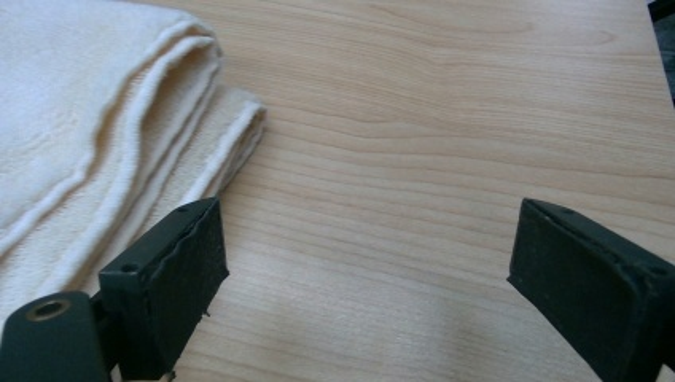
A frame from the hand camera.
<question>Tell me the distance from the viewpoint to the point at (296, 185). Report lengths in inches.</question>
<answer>Approx. 5.9 in</answer>
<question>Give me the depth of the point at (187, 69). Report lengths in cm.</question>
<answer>Approx. 13.2 cm</answer>
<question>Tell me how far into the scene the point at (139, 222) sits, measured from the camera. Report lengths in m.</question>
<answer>Approx. 0.117 m</answer>
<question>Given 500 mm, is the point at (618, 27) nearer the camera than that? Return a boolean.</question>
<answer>True</answer>
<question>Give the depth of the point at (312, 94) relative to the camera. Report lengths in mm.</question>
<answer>Approx. 178 mm</answer>
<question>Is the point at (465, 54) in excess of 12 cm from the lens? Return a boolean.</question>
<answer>True</answer>
